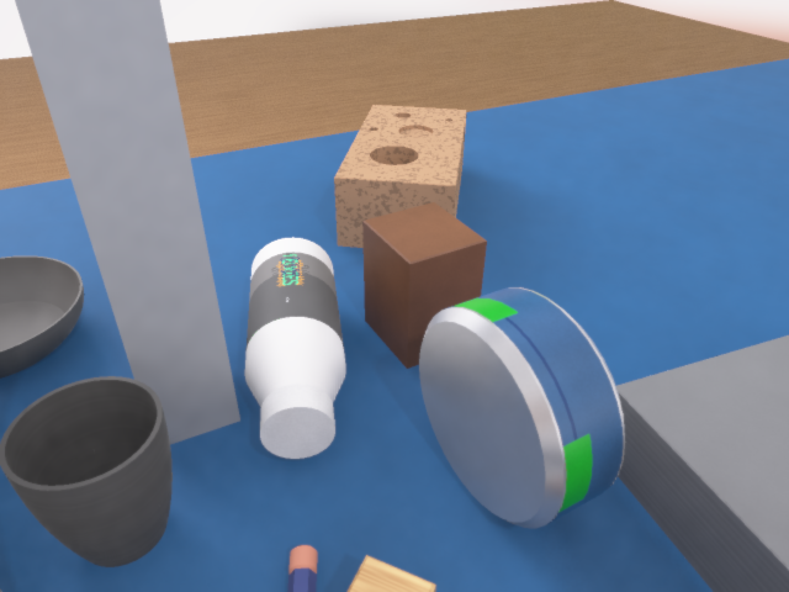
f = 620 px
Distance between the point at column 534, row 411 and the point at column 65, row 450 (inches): 6.7 in
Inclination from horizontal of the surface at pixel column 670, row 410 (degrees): 0 degrees
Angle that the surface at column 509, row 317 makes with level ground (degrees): 2 degrees
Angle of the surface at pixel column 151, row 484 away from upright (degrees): 5 degrees
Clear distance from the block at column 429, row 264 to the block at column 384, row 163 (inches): 2.1 in
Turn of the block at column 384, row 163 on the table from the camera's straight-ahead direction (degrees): 8 degrees
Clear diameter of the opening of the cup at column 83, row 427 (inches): 1.8 in
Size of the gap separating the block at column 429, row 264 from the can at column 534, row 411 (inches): 1.3 in
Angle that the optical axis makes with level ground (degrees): 35 degrees
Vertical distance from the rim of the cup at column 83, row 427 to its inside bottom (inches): 2.1 in
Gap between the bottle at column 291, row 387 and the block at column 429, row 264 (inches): 0.6 in
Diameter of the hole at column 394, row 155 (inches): 1.3 in
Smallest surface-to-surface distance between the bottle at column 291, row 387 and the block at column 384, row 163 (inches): 2.5 in
